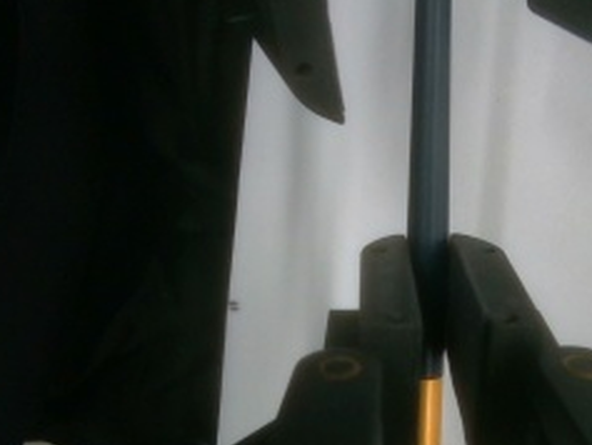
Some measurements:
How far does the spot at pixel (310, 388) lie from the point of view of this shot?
62 millimetres
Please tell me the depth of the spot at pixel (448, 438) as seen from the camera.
169 millimetres
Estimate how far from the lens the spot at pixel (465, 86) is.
168 millimetres
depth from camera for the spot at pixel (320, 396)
61 millimetres
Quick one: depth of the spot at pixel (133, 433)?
221 millimetres
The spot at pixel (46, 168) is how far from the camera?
201 millimetres
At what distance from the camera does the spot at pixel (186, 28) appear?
210 millimetres
